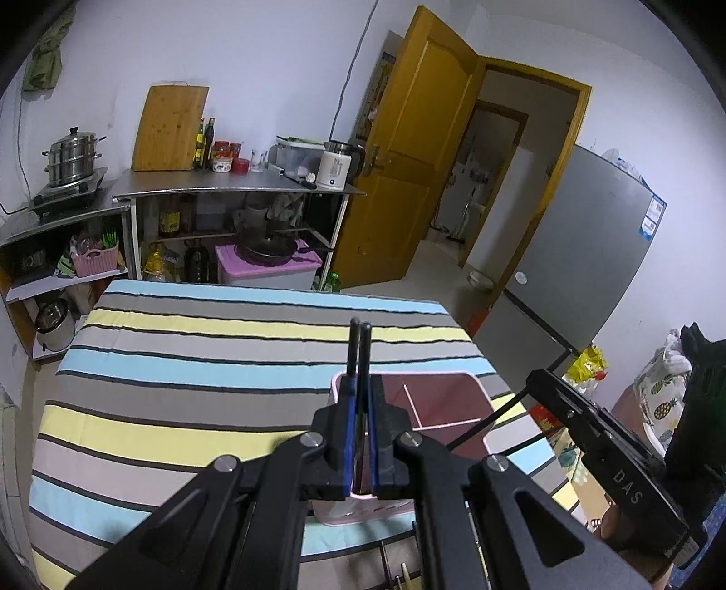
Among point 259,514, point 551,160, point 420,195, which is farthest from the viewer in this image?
point 551,160

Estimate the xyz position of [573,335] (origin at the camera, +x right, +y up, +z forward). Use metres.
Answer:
(0.906, -0.099, 0.921)

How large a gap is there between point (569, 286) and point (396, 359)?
3.103 feet

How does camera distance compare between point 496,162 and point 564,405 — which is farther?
point 496,162

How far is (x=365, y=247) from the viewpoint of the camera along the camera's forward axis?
1.793 meters

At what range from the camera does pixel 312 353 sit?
407 millimetres

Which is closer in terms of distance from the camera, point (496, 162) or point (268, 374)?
point (268, 374)

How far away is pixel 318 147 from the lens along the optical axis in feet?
3.981

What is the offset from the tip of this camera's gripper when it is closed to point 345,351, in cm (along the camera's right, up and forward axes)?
(-2.1, -2.7, 30.4)

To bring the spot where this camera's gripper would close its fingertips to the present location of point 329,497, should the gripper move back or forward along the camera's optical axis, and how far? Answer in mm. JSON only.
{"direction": "back", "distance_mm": 65}

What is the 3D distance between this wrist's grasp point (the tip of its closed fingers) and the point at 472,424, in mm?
163

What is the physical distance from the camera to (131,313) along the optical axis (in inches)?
13.58

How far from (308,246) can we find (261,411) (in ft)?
4.492

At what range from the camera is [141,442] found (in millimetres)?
209

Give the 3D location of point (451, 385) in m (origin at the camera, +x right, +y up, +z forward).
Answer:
(0.092, -0.073, 0.262)

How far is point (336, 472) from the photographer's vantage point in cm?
6.9

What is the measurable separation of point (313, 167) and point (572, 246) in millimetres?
1279

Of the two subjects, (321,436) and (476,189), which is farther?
(476,189)

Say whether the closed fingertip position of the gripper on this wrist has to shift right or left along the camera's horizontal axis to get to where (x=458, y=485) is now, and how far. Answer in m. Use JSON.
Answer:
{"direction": "right", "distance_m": 0.026}

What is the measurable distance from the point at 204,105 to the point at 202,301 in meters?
1.186

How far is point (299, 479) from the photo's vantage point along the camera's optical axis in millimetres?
63

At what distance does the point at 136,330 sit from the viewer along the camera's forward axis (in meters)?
0.322

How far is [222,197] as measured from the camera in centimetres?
121.7

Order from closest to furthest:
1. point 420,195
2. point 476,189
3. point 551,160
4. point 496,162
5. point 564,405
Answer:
point 564,405 → point 420,195 → point 551,160 → point 496,162 → point 476,189

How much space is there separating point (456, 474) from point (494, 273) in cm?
313.9

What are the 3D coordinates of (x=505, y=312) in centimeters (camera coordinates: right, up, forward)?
(67.2, 0.1, 116.1)

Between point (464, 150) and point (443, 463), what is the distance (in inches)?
157.90
